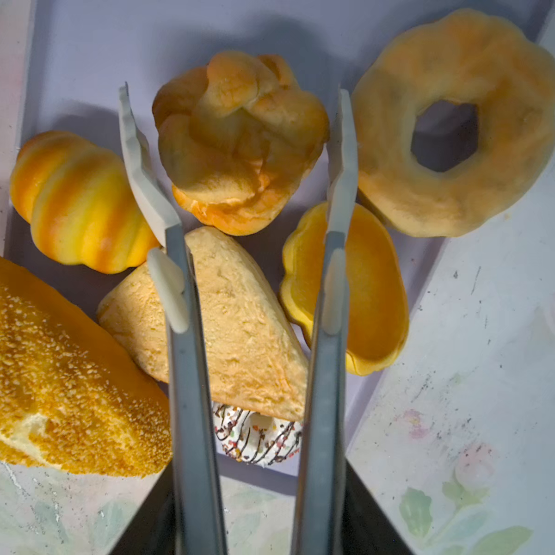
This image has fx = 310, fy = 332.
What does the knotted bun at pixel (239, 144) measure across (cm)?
8.1 cm
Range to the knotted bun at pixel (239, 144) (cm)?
15.7 cm
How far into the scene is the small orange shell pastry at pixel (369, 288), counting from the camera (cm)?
17.0 cm
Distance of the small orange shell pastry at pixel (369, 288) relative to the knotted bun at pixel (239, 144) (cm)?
9.8 cm
